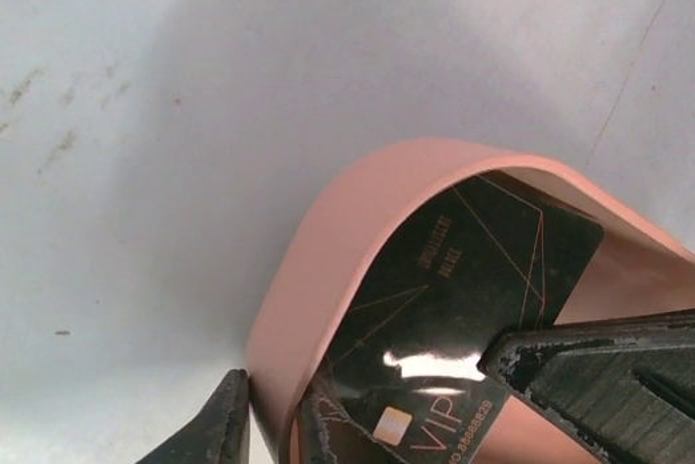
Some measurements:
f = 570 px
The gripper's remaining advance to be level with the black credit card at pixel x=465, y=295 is 2.4 centimeters.
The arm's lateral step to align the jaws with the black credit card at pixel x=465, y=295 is 5.3 centimeters to the right.
